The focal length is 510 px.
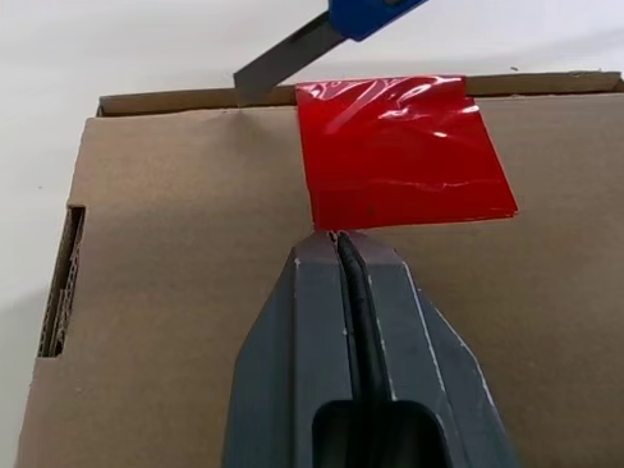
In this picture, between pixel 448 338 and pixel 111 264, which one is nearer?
pixel 448 338

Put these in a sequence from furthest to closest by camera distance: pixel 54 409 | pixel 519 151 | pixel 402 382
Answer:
pixel 519 151, pixel 54 409, pixel 402 382

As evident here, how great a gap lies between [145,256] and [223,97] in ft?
0.16

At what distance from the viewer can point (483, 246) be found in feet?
0.36

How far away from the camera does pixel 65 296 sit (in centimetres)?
10.2

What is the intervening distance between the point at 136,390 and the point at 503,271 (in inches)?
3.01

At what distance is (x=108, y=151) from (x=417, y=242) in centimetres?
7.7

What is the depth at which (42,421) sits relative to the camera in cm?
8.7

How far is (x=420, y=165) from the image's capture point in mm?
123

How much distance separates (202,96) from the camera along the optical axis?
13.4 centimetres

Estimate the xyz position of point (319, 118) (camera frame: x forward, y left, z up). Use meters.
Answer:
(0.130, -0.002, 0.030)

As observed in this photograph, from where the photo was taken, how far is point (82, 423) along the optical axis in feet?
0.29

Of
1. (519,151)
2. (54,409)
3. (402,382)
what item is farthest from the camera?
(519,151)

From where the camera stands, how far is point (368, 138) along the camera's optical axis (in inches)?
5.01

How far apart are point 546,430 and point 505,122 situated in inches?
3.01

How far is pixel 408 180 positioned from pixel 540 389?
0.172ft

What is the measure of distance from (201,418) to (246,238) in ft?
0.13

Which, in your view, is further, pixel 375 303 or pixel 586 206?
pixel 586 206

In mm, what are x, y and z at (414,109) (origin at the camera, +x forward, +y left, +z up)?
(133, -27, 33)

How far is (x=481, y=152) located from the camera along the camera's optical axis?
125 mm

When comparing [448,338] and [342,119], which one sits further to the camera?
[342,119]

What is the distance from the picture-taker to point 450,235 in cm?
11.3

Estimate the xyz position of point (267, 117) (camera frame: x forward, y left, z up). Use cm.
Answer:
(12.8, 1.1, 3.0)
